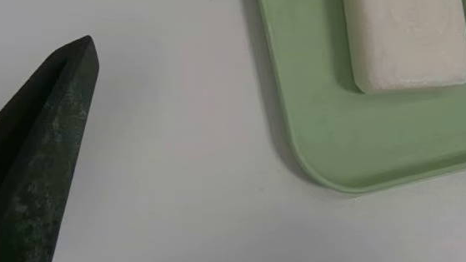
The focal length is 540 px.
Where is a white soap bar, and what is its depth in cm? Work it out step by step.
Pixel: (408, 38)
Edges: (345, 19), (461, 3)
Size in the image = √((461 - 345)² + (19 - 3)²) = 117 px
Actual size ≈ 6.3 cm
Distance from the camera = focal length × actual size / size in the image = 540 × 6.3 / 117 = 29.1 cm
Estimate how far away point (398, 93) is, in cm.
29.9
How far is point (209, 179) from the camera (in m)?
0.27
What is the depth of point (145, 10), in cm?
28.5
